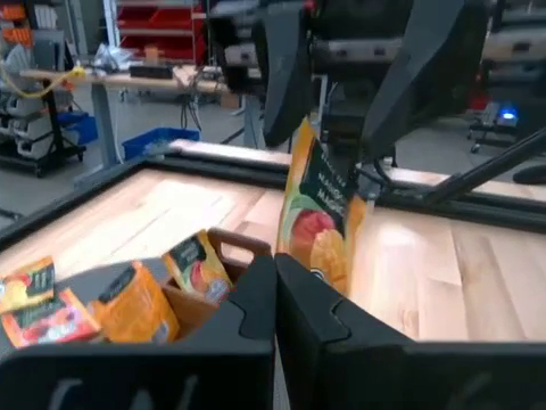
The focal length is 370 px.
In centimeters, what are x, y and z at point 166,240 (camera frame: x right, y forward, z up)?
(-13.9, 47.0, -4.7)

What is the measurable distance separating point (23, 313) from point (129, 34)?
474.4cm

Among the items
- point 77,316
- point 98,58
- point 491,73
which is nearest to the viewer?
point 491,73

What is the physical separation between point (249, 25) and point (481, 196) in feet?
1.64

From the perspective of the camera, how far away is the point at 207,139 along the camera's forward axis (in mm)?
3300

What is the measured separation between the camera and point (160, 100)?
440.6 centimetres

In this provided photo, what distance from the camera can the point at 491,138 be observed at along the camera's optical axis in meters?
3.57

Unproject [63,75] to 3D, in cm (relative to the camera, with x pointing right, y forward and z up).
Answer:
(-129.7, 216.6, 80.0)

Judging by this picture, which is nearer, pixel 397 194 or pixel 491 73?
pixel 491 73

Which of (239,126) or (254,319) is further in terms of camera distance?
(239,126)

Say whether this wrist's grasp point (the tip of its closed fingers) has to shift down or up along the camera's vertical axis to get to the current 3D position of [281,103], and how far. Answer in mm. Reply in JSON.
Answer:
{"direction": "up", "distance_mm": 65}

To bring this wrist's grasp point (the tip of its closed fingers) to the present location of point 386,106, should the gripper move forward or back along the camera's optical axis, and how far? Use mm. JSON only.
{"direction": "forward", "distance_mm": 39}

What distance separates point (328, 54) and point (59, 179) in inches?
114.59

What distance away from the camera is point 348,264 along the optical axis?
0.14 m

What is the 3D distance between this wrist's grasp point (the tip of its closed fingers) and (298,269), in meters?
0.02

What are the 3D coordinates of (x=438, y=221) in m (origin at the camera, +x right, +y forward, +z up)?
(0.236, 0.550, -0.024)

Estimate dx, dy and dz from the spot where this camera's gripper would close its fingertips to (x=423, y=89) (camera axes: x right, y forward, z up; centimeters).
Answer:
(6.4, 5.5, 7.0)

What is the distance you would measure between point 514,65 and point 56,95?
10.157 feet

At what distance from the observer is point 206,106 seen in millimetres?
4250

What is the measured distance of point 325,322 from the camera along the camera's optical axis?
0.07m

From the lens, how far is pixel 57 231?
1.557 ft

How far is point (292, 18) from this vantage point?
0.19 metres

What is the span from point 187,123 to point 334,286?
145.02 inches

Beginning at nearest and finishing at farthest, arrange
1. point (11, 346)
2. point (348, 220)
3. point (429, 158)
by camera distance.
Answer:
point (348, 220) < point (11, 346) < point (429, 158)

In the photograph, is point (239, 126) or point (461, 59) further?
point (239, 126)

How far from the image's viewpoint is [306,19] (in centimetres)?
20.2

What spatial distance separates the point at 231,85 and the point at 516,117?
377.4 centimetres
